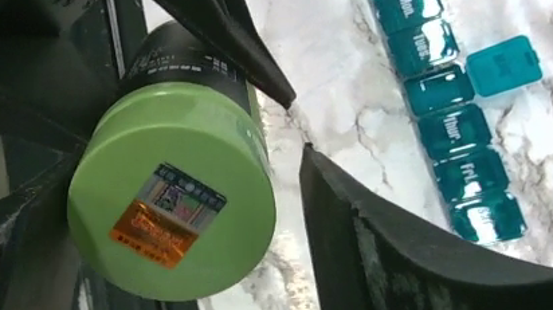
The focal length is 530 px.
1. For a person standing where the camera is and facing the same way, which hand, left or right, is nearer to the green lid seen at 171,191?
left
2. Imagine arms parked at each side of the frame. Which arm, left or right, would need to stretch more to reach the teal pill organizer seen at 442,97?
left
